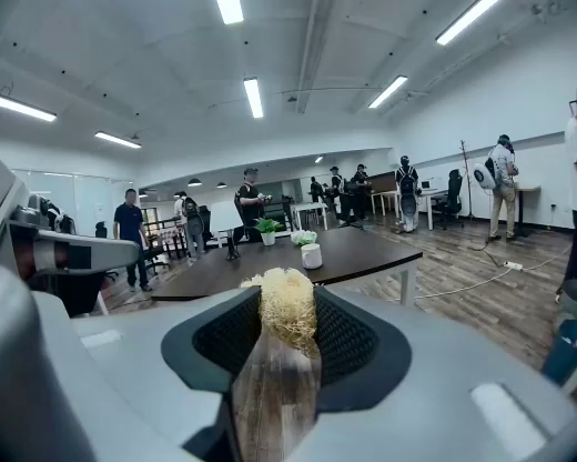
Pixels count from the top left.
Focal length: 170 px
**does the camera sit more than 0.55 feet from the straw-coloured scrubber at (x=289, y=302)**
no

**Distance, the straw-coloured scrubber at (x=289, y=302) to the spot at pixel (x=295, y=99) in feet?**
11.1

**Give me the depth of the spot at pixel (x=343, y=323). Measure in feet.**
0.2

**Estimate the true distance between the spot at pixel (x=281, y=170) and the spot at pixel (x=226, y=117). Measure in feet.**
7.1

**How far do you reckon the spot at pixel (x=350, y=216) is from the spot at pixel (x=290, y=70) in feet?**
10.8

**between the spot at pixel (x=295, y=99) and the spot at pixel (x=226, y=117) which is further from camera**
spot at pixel (x=226, y=117)

**How far away does the spot at pixel (x=281, y=170) sit from the point where this was shot in feet?**
15.7

